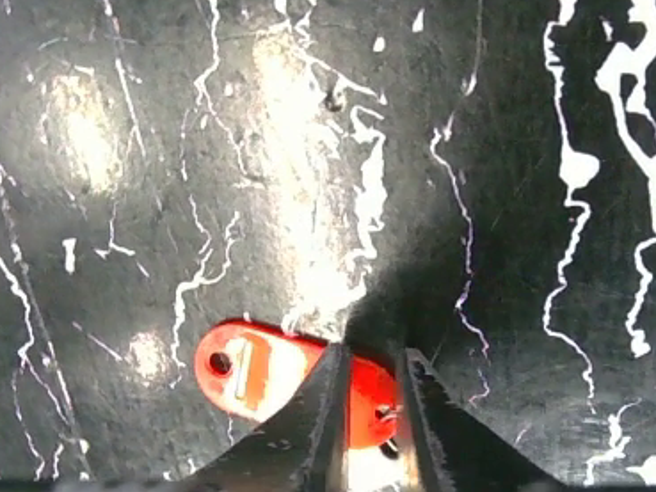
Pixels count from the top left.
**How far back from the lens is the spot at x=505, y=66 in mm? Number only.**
124

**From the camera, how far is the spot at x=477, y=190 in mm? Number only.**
133

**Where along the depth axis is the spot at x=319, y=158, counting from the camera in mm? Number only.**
140

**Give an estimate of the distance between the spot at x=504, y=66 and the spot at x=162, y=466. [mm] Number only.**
129

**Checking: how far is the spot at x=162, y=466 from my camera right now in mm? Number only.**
180

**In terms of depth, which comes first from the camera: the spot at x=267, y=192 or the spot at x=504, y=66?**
spot at x=504, y=66

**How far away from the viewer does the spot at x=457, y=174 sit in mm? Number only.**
133

